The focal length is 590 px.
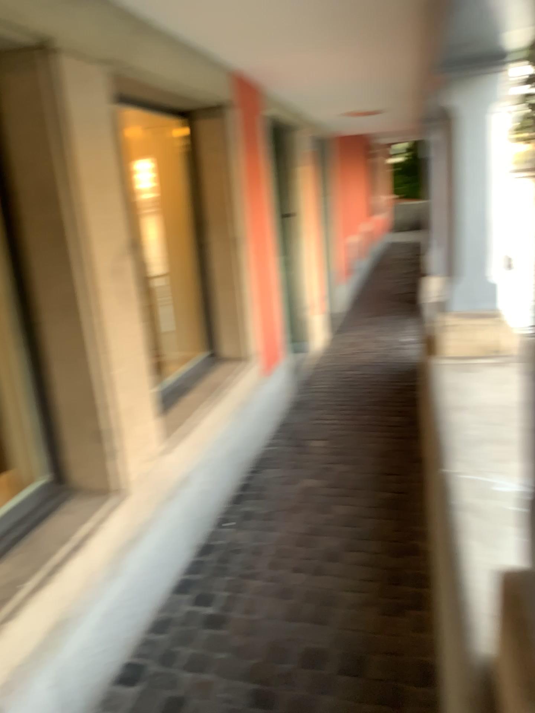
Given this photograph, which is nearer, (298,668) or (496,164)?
(298,668)

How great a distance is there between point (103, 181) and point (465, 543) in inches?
57.5

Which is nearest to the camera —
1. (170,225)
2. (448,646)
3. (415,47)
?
(448,646)

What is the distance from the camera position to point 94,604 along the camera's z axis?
5.80 feet

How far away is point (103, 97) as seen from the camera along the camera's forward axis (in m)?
1.85

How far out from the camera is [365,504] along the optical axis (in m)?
2.74

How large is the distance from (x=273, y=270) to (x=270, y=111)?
5.01 ft

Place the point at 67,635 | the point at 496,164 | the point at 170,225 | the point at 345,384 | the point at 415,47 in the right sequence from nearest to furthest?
the point at 67,635 → the point at 496,164 → the point at 415,47 → the point at 170,225 → the point at 345,384

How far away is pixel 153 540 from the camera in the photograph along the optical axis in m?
2.11

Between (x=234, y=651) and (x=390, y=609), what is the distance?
1.84 ft

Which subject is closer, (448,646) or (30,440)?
(448,646)

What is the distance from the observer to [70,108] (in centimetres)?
169

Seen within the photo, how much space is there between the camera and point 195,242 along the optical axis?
3.38m

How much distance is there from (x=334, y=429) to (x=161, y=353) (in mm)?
1148

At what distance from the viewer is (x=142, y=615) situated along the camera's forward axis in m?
2.04

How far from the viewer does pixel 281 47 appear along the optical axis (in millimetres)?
2699

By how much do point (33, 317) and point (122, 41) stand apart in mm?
974

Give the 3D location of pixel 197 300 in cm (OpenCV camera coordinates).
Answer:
(-42, -32, 347)

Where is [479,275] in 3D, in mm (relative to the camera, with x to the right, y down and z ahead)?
(850, -318, 2379)

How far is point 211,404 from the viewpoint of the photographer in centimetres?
280

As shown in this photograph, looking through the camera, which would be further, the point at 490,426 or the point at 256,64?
the point at 256,64

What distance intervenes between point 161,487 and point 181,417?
452 mm

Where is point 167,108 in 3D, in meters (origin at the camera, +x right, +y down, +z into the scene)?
(-0.46, -1.13, 2.70)
